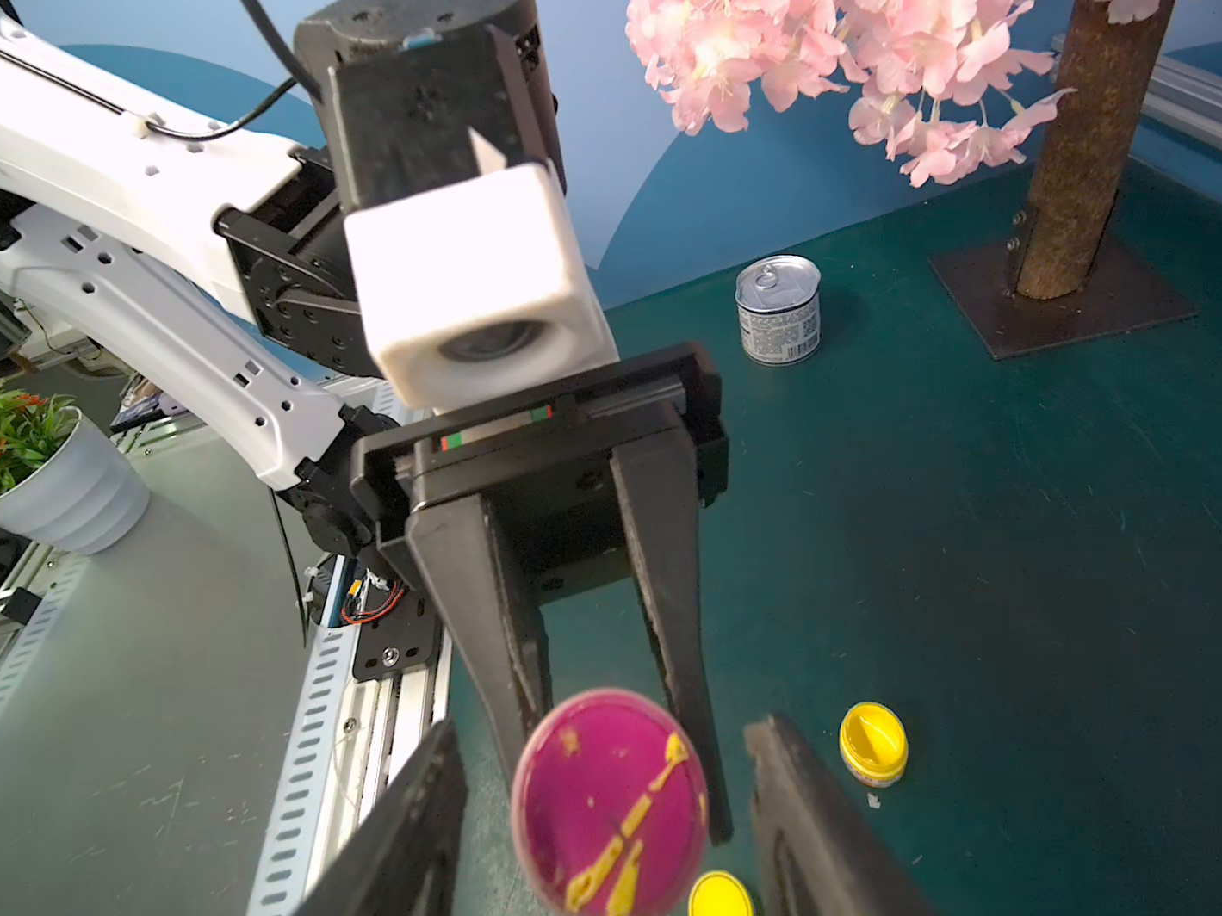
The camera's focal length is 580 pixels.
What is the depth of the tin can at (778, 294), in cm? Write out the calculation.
True size ~ 9.8 cm
Opposite edges: (778, 256), (778, 365)
Size in the image = 365 - 256 = 109 px
Depth = focal length * true size / size in the image = 580 * 9.8 / 109 = 52.1 cm
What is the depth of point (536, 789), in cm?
9.3
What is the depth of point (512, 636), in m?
0.130
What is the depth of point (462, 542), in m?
0.141
